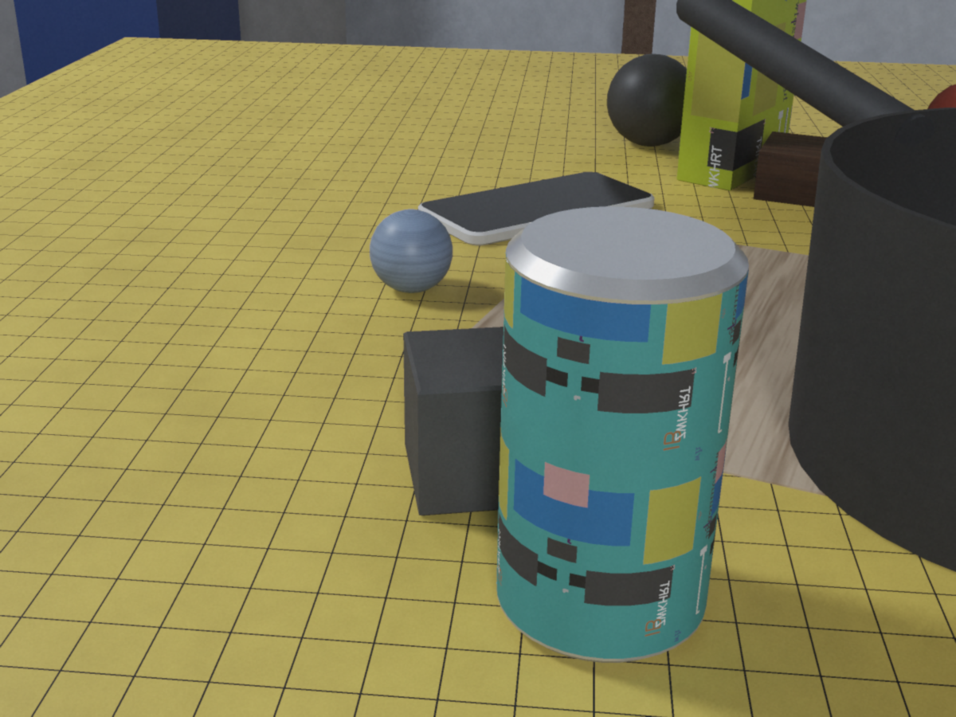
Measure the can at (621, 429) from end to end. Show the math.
Physical span ≈ 13.2 cm
Endpoints: (615, 662), (628, 207)
Span in pixels = √((628 - 615)² + (662 - 207)²) = 455 px
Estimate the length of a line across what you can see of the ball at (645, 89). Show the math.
Physical span ≈ 6.5 cm
Endpoints: (641, 145), (649, 54)
Span in pixels = √((649 - 641)² + (145 - 54)²) = 91 px
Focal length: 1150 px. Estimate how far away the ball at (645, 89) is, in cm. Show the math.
Depth = focal length × physical span / span in pixels = 1150 × 6.5 / 91 = 82.1 cm
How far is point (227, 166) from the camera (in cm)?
79.6
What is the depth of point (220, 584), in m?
0.371
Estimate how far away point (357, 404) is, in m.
0.484
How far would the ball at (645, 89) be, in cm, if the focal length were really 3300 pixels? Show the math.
Depth = focal length × physical span / span in pixels = 3300 × 6.5 / 91 = 235.7 cm
